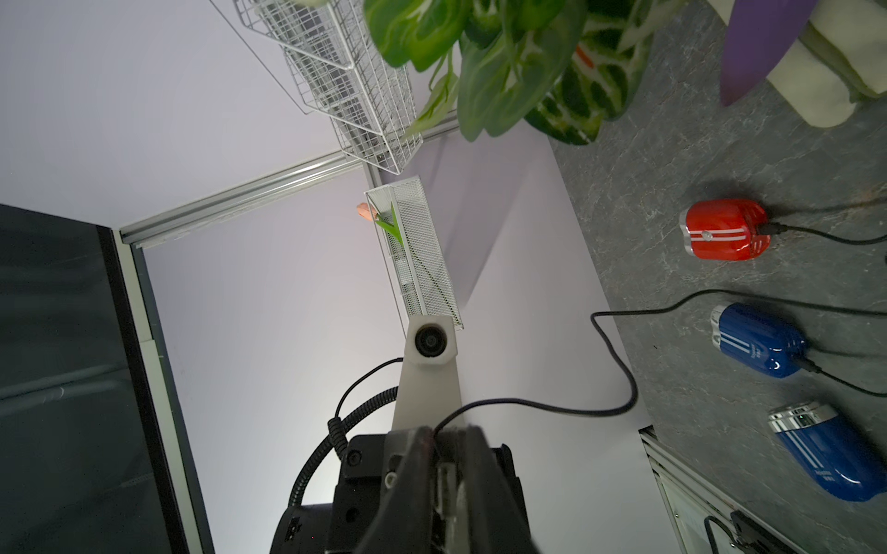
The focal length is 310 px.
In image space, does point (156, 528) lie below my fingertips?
Yep

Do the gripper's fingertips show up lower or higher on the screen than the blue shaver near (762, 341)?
Lower

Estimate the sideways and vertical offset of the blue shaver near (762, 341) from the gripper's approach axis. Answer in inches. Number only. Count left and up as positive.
-11.4, -3.7

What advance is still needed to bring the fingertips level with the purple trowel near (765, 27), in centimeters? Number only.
21.0

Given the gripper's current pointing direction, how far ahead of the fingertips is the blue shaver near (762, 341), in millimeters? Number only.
167

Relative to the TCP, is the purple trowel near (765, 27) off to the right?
Yep

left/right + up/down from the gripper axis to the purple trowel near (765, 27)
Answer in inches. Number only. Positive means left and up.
-8.9, 5.3

